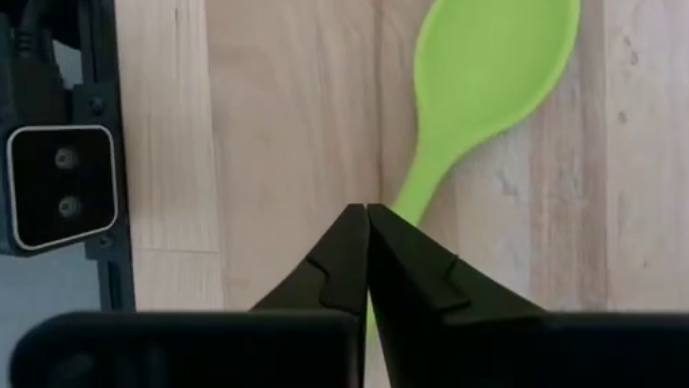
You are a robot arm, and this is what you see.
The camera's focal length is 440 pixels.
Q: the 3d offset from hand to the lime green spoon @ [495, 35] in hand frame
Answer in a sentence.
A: My fingers reach the lime green spoon once I move 4.6 cm right, 4.0 cm up and 4.9 cm forward.
